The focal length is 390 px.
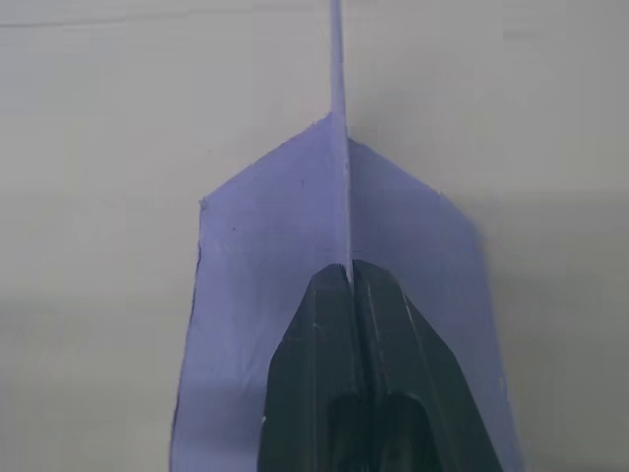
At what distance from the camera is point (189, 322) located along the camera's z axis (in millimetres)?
120

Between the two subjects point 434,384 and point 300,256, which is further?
point 300,256

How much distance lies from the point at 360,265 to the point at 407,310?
0.02 m

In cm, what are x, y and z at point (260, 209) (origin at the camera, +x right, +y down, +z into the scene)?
(-1.7, -0.7, 12.1)

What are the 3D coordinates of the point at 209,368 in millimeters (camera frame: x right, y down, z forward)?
(-29, 37, 106)

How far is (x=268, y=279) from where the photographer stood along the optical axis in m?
0.11

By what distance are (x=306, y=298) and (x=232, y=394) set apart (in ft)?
0.14

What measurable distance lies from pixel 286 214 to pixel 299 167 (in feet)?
0.06

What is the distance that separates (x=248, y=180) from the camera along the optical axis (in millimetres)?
130

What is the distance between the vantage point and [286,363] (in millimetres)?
63

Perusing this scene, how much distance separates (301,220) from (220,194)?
0.03m

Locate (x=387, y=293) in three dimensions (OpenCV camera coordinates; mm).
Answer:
(14, 12, 74)

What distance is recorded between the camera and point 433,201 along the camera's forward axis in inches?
5.00

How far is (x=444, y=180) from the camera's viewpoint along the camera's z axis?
0.13m

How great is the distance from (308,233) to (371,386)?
0.06 meters

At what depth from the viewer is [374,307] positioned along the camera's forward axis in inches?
2.78

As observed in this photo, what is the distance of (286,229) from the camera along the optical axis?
0.12 meters

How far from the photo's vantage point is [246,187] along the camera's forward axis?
12.8 cm

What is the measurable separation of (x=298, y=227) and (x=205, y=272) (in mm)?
32
